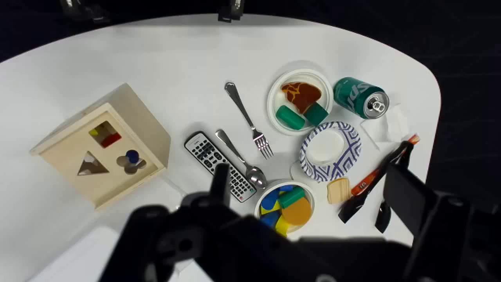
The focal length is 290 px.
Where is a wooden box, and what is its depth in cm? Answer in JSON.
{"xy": [110, 152], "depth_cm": 46.3}
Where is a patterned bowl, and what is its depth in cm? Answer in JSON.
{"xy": [349, 135], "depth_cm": 68.5}
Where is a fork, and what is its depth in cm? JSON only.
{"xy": [258, 138], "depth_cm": 65.1}
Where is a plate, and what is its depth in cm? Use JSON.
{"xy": [272, 102], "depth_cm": 61.4}
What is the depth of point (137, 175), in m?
0.481
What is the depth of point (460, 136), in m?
1.827
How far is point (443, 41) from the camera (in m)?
1.520
